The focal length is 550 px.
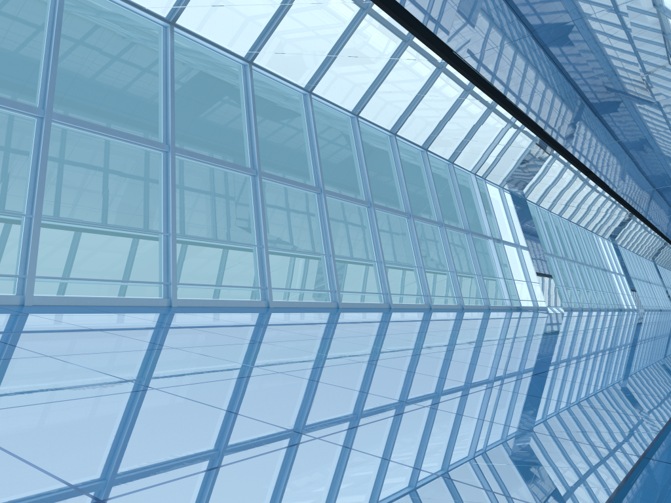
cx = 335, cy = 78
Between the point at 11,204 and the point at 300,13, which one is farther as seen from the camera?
the point at 11,204

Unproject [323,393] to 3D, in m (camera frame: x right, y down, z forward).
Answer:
(-0.07, 1.71, 3.01)

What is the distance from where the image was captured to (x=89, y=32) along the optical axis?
59.4 meters

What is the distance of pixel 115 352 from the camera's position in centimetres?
368

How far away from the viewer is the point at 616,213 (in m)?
21.2

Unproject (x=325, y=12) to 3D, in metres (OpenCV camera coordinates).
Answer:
(-0.13, -0.85, 7.07)

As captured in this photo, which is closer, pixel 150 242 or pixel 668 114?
pixel 668 114

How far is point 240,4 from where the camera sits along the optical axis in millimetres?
7631

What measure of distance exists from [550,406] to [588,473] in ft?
4.20

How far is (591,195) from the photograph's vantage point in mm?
17949

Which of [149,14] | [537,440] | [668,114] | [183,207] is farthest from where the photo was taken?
[183,207]

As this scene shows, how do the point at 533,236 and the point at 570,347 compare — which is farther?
the point at 533,236

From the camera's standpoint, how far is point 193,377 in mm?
3110

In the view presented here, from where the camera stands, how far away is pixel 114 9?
59.7 metres

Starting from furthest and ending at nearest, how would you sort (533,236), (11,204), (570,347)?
(11,204) > (533,236) > (570,347)

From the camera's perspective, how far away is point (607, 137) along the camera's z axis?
11449mm

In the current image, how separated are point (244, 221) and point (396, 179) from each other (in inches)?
583

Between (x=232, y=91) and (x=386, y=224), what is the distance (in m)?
22.4

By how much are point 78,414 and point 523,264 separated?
18860 mm

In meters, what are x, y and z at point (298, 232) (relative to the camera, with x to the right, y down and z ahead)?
(-2.88, 11.94, 43.13)

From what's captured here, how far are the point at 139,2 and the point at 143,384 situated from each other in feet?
22.9

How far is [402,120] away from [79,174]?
5103 centimetres

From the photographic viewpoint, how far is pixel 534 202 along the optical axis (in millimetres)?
25092
